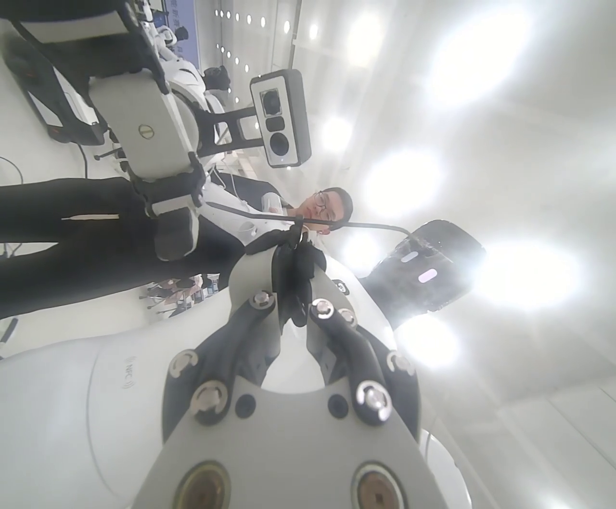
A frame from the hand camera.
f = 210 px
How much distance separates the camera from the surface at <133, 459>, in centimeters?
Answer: around 23.9 centimeters
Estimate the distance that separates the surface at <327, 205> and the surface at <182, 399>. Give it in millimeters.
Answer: around 877 millimeters
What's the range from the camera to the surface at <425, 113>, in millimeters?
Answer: around 3600 millimeters
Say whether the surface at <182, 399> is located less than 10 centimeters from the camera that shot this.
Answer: yes
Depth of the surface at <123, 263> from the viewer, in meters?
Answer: around 0.646 meters
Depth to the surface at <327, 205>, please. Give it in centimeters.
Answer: around 89.0 centimeters
